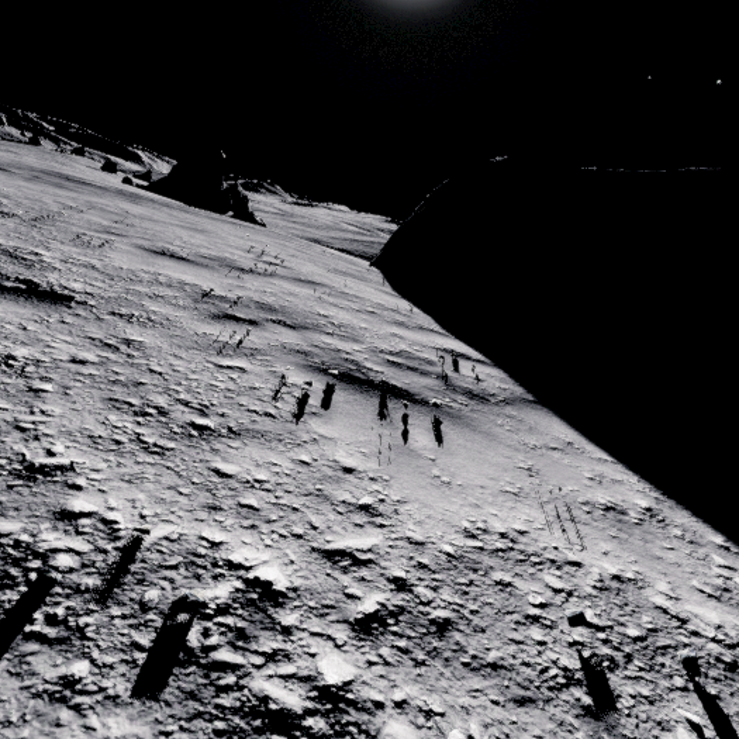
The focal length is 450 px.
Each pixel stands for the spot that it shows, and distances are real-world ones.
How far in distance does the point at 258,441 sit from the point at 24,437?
0.78 m

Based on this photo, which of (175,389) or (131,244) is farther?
(131,244)

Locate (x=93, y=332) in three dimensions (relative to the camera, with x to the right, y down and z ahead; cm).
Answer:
(-156, -20, 255)

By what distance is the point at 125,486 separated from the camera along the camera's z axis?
1345 millimetres

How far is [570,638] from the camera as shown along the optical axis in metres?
1.24

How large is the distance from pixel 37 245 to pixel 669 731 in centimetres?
539

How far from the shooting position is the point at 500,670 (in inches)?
42.1

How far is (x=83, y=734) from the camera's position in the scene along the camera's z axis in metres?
0.71

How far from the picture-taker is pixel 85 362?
2127mm

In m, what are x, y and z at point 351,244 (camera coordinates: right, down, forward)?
(-3.13, -21.17, 77.66)

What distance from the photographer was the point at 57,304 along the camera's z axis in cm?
283

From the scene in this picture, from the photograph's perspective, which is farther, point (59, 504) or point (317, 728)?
point (59, 504)

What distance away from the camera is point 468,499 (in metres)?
1.87

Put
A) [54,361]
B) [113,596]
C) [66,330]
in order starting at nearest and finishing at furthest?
1. [113,596]
2. [54,361]
3. [66,330]

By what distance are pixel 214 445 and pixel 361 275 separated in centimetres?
898

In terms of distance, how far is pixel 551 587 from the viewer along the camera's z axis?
4.73ft

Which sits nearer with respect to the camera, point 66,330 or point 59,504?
point 59,504

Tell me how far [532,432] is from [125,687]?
2.72 meters

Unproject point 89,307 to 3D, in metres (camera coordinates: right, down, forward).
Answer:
(-1.83, -0.40, 2.94)

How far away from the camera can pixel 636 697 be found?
3.64 ft

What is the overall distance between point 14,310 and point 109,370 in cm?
95

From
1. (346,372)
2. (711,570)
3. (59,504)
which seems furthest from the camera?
(346,372)

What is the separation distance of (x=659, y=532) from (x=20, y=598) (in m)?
2.39
